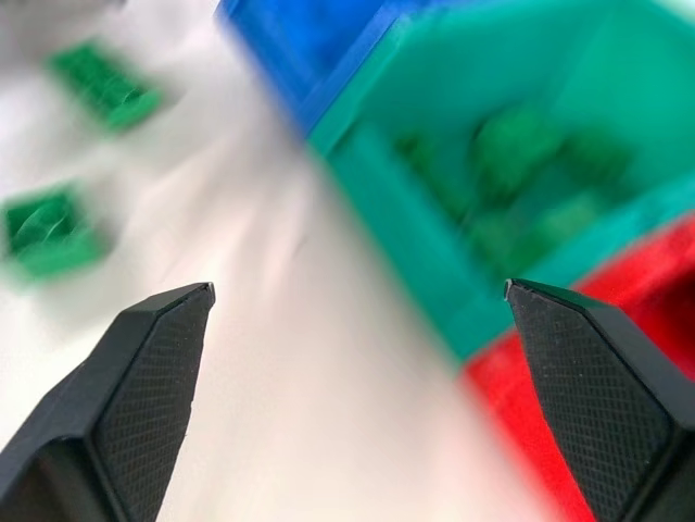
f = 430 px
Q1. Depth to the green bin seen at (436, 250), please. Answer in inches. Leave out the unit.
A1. 6.2

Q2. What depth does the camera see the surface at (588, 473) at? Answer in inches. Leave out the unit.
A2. 2.8

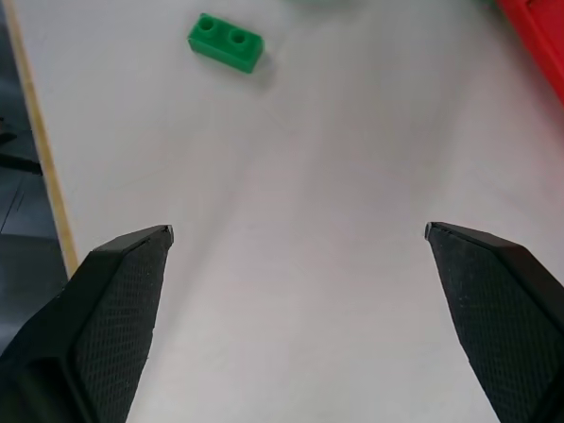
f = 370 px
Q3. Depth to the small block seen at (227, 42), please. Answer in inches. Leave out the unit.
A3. 6.9

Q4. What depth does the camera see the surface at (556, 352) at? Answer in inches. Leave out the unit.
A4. 2.3

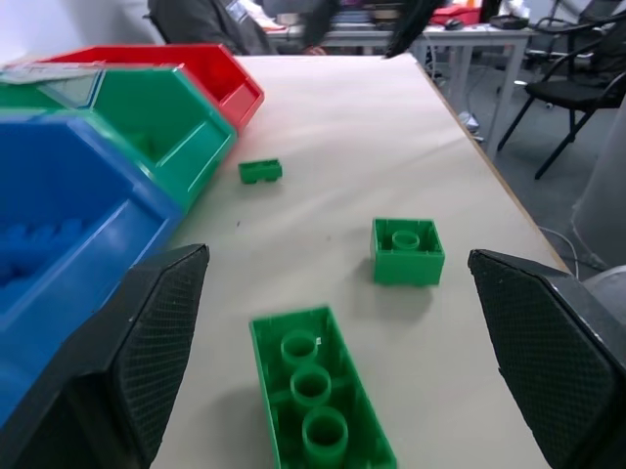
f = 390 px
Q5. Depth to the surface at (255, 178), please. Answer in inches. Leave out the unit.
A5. 11.0

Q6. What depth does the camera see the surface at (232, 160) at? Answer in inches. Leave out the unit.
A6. 12.4

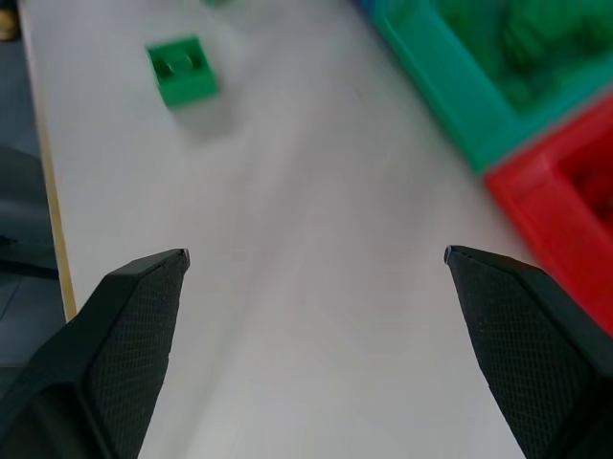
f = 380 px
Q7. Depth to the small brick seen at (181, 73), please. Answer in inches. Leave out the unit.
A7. 8.9

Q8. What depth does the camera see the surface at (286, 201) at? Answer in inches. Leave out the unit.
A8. 8.6

